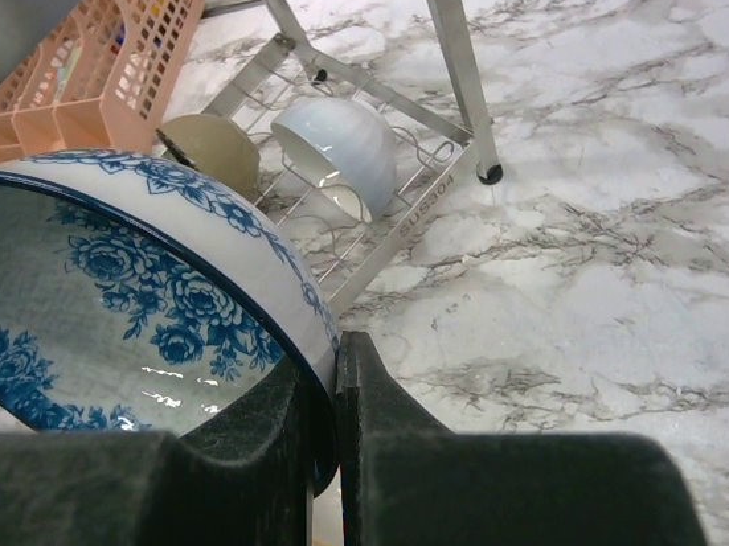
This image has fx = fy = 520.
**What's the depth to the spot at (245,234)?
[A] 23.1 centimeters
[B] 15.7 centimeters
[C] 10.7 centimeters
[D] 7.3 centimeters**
[C] 10.7 centimeters

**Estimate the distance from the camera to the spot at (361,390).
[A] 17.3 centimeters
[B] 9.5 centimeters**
[B] 9.5 centimeters

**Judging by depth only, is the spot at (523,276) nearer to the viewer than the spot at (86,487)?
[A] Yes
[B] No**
[B] No

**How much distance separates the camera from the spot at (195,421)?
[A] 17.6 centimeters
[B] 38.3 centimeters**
[A] 17.6 centimeters

